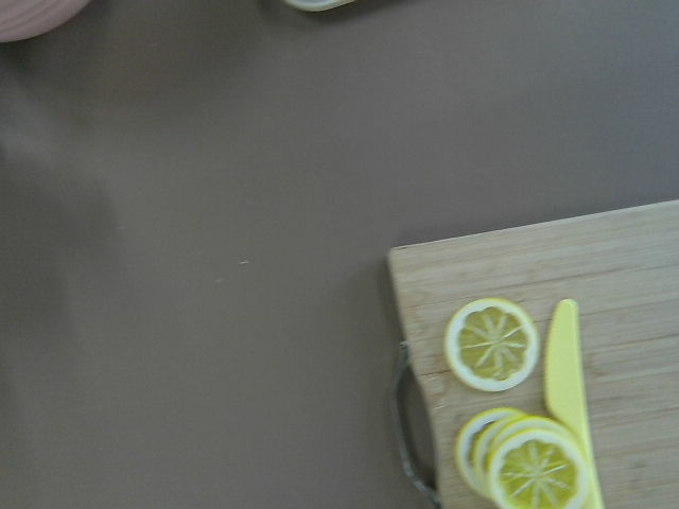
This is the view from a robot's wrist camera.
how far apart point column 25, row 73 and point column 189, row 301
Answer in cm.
about 21.2 centimetres
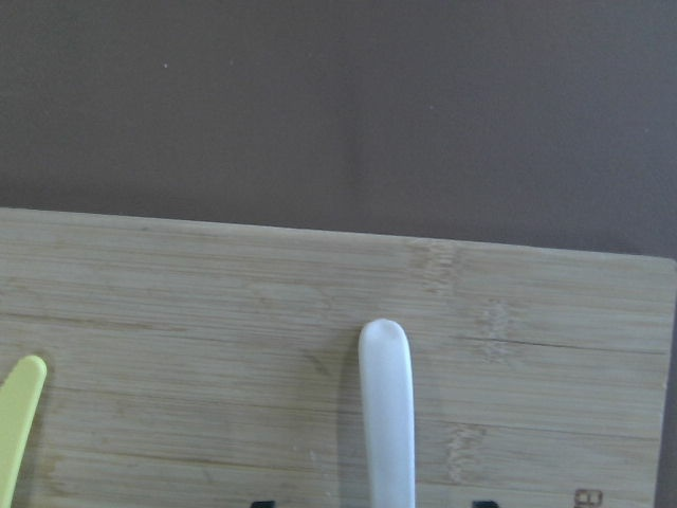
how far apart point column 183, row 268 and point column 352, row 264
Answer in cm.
about 6.0 centimetres
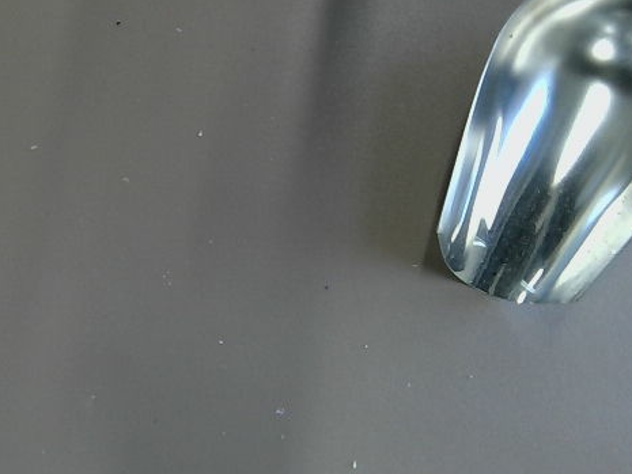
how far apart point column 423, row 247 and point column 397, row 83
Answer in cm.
about 8.2 centimetres
